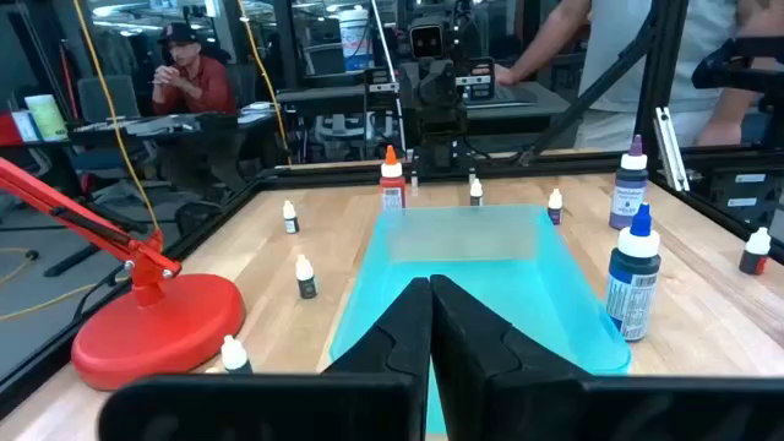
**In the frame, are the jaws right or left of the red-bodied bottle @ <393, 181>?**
Right

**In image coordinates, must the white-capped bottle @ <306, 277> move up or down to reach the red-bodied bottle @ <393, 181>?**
Up

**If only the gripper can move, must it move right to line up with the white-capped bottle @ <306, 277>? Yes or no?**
No

